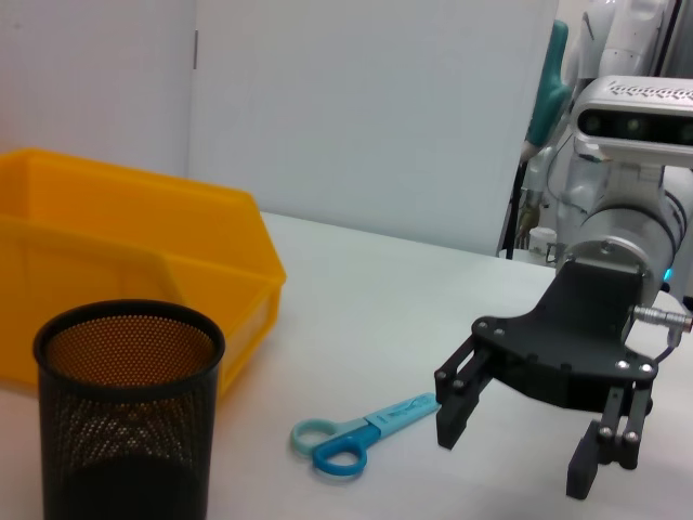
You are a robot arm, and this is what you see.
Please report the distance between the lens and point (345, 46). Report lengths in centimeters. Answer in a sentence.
Seen from the camera, point (345, 46) lies at a depth of 76.3cm.
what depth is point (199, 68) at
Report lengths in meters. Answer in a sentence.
In this image, the depth of point (199, 68) is roughly 0.800m.
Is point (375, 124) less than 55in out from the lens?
yes
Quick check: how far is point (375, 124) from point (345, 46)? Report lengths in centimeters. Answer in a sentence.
A string stretched from point (375, 124) to point (345, 46) would measure 9.4cm.
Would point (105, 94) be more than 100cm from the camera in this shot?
no
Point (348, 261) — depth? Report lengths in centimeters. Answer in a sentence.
Point (348, 261) sits 71.3cm from the camera.
